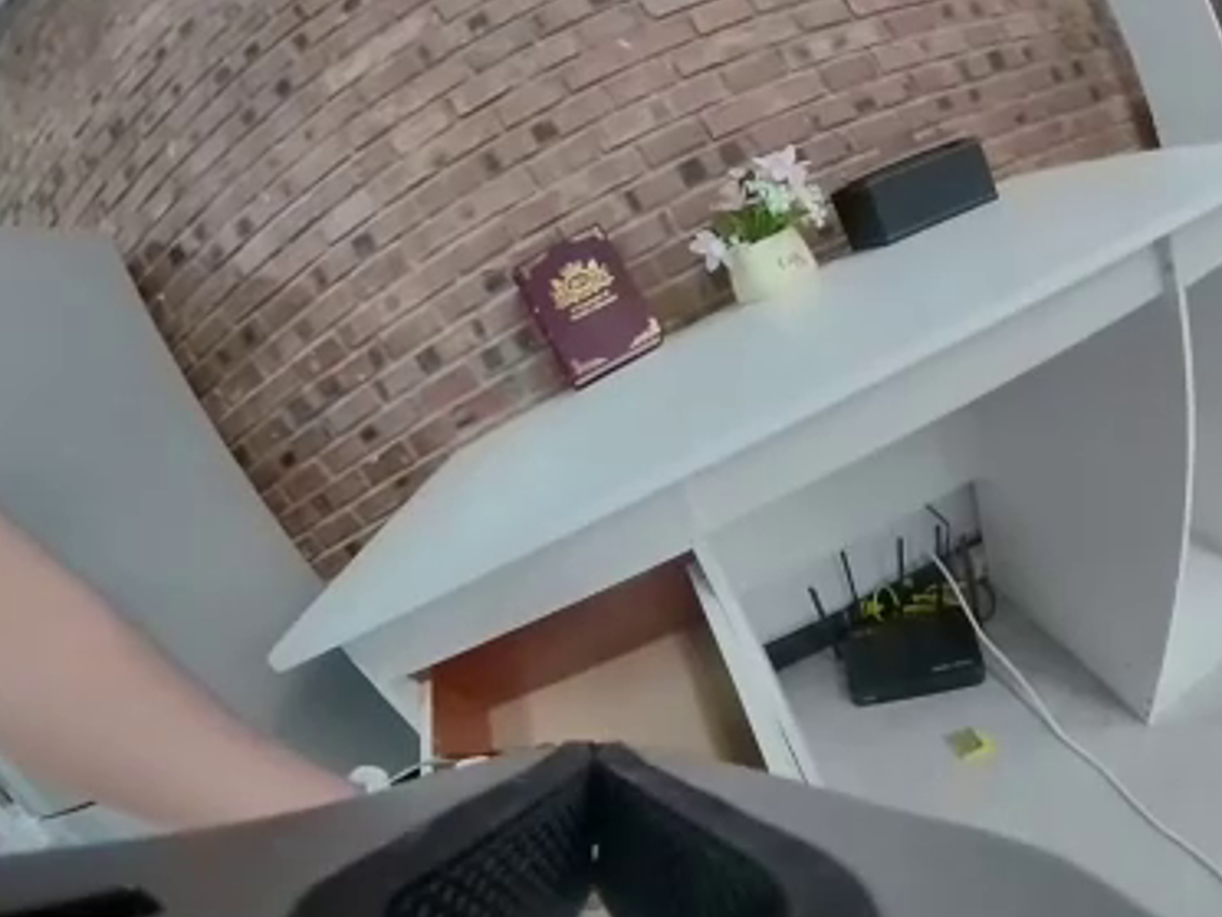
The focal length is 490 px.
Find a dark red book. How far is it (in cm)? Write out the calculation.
Position in the image: (583, 304)
Opposite edges: (543, 330), (629, 283)
Span in the image = sqrt((629 - 543)^2 + (330 - 283)^2) = 98 px
Physical span ≈ 15.1 cm
Depth = focal length * physical span / span in the image = 490 * 15.1 / 98 = 75.5 cm
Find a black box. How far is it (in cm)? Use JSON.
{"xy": [905, 198], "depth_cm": 54.2}
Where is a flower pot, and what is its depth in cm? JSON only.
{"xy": [767, 267], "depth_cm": 63.7}
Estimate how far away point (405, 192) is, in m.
0.740
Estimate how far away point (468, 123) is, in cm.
70.0
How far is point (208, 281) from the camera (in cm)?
77.7
